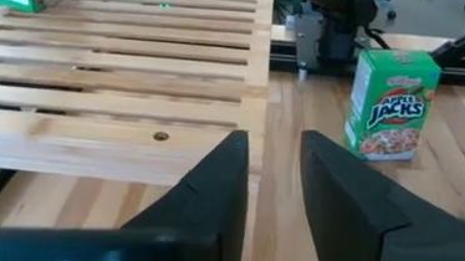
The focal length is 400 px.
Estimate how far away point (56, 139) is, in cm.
21.6
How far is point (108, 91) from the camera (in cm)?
26.3
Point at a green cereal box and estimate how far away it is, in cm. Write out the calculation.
Location: (395, 81)
Opposite edges: (350, 96), (427, 111)
Size in pixels = √((427 − 350)² + (111 − 96)²) = 78 px
Actual size ≈ 8.2 cm
Depth = focal length × actual size ÷ size in pixels = 400 × 8.2 ÷ 78 = 42.1 cm
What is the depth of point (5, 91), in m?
0.25
